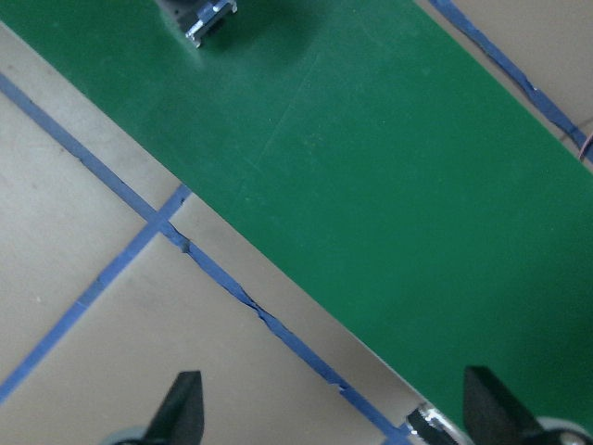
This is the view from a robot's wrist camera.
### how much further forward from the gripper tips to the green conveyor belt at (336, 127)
7.5 cm

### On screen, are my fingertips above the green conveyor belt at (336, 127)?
no

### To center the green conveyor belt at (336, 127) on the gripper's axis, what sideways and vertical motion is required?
0.8 cm to the right, then 10.2 cm up

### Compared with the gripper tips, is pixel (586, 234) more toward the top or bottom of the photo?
top

